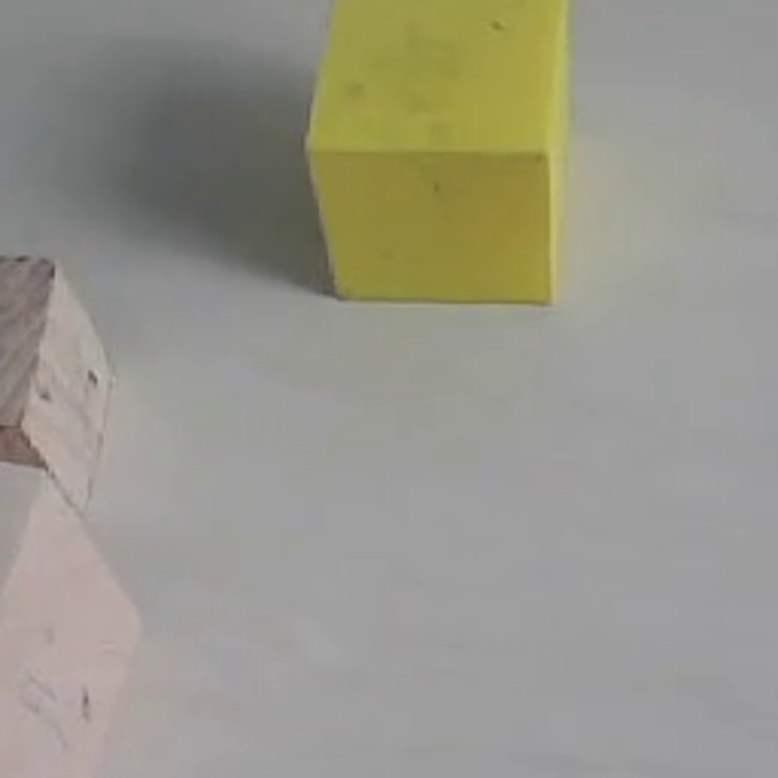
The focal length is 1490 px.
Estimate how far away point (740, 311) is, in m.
0.405
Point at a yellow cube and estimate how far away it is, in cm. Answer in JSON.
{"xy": [436, 144], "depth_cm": 36.4}
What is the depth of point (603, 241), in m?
0.421
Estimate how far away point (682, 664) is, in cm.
36.2
